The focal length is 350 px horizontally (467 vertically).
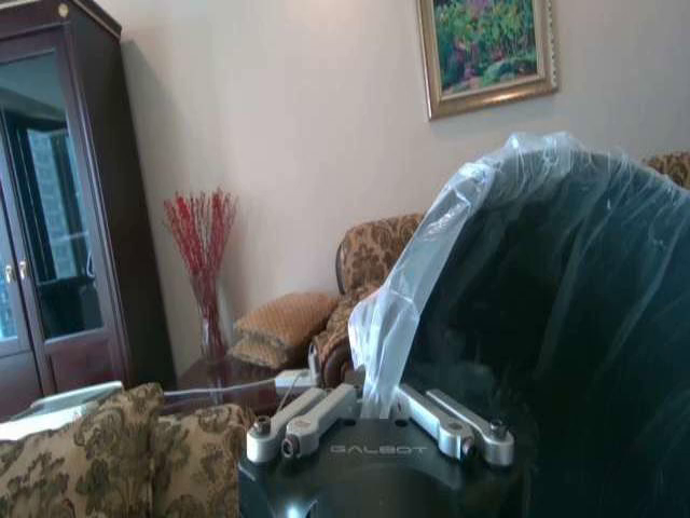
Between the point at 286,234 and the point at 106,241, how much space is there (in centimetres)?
93.8

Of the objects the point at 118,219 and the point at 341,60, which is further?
the point at 341,60

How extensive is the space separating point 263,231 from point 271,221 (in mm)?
66

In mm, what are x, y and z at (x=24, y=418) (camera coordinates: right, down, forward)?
(-1398, 499, 1484)

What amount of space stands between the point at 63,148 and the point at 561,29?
2.84m

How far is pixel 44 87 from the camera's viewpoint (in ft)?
5.60

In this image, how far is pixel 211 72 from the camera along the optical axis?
2116 millimetres

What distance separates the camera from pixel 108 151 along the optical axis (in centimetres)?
183.8

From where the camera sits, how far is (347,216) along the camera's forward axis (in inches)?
85.27

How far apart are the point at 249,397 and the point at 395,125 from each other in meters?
1.44

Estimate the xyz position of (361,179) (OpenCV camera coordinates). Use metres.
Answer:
(0.068, -0.385, 2.159)

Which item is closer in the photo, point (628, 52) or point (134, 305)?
point (134, 305)

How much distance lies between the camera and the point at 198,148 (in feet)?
7.03

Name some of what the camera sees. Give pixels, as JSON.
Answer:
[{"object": "bin", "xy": [561, 345]}]

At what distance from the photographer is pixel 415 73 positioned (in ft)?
6.99

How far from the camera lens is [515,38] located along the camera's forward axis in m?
2.12

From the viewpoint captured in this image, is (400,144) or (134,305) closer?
(134,305)

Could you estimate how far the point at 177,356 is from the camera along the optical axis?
220.5 cm
